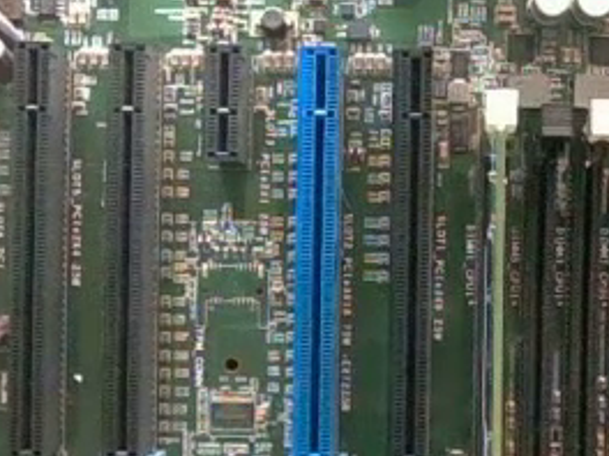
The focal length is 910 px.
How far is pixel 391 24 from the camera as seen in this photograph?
0.684 ft

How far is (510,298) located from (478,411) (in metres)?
0.027

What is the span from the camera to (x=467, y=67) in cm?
20.6

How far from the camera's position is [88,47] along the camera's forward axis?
0.217 metres

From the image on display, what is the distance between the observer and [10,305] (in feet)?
0.704

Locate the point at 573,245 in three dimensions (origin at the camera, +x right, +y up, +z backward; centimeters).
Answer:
(6.0, -0.4, -19.8)

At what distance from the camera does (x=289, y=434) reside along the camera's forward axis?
8.16 inches

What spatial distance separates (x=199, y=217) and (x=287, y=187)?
21 mm

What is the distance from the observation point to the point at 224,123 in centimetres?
20.5

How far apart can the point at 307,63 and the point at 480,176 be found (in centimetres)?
4.6

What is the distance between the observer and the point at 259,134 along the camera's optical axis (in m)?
0.211

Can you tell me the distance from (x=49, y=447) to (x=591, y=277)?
0.412 feet

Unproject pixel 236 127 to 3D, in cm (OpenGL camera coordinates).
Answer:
(-1.4, 2.2, -20.3)

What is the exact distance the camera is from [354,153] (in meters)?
0.208

